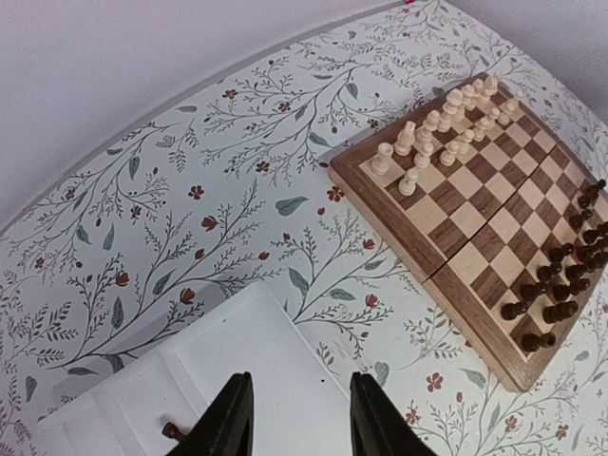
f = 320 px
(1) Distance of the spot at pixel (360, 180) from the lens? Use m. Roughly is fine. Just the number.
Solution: 0.30
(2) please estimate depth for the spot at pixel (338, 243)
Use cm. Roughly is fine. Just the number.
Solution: 30
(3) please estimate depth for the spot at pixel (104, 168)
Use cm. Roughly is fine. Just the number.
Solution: 34
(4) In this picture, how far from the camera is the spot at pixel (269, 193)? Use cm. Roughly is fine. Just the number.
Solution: 32
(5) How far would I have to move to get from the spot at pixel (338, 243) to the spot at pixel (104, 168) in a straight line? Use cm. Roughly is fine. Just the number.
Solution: 29
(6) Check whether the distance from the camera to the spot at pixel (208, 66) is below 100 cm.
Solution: yes
